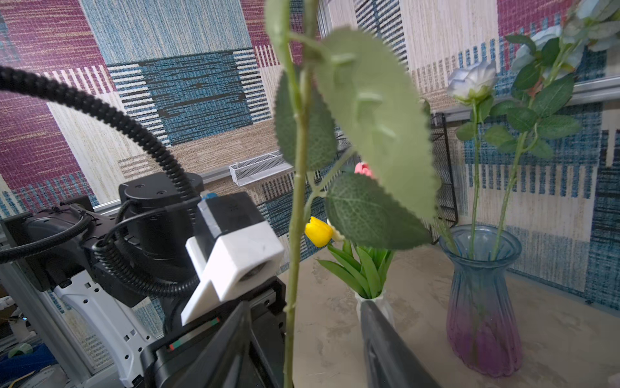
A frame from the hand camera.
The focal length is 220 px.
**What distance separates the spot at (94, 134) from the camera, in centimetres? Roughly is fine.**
It's 57cm away.

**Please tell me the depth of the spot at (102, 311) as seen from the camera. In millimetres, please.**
Somewhere near 367mm.

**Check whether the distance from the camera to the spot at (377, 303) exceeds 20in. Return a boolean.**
False

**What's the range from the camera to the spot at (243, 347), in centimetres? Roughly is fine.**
Around 9cm.

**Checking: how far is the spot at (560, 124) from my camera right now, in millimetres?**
305mm from the camera.

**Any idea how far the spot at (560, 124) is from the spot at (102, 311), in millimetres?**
755mm or so.

